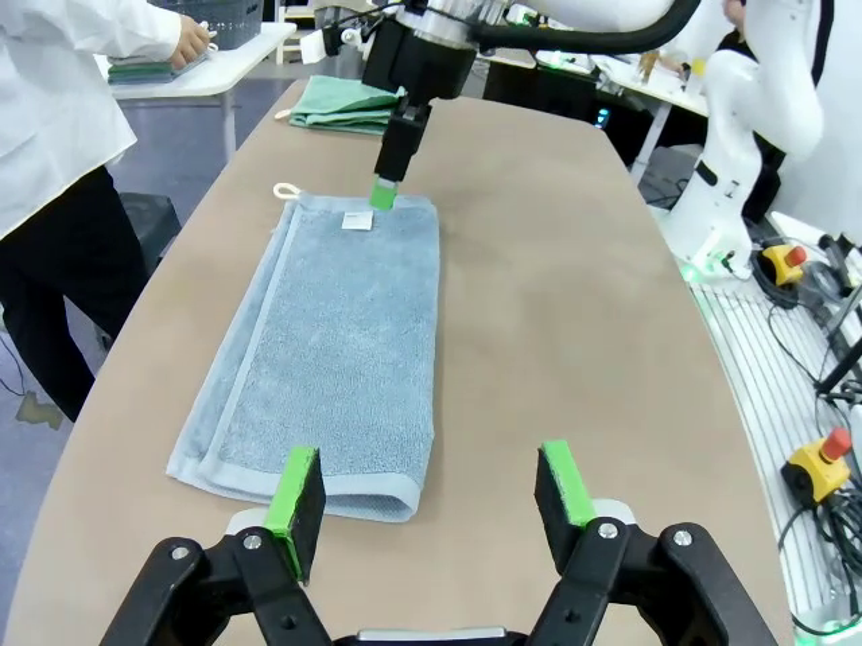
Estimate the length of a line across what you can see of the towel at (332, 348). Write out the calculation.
Physical size: about 17.8 cm
Edge pixels: (228, 332), (432, 365)
Size in pixels = sqrt((432 - 228)^2 + (365 - 332)^2) = 207 px
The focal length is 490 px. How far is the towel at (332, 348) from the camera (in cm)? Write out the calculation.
Distance = focal length * physical size / size in pixels = 490 * 17.8 / 207 = 42.1 cm
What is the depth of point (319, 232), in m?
0.504
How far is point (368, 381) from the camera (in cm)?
38.6
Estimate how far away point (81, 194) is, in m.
0.544
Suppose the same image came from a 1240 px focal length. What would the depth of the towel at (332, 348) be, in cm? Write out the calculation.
Distance = focal length * physical size / size in pixels = 1240 * 17.8 / 207 = 106.6 cm
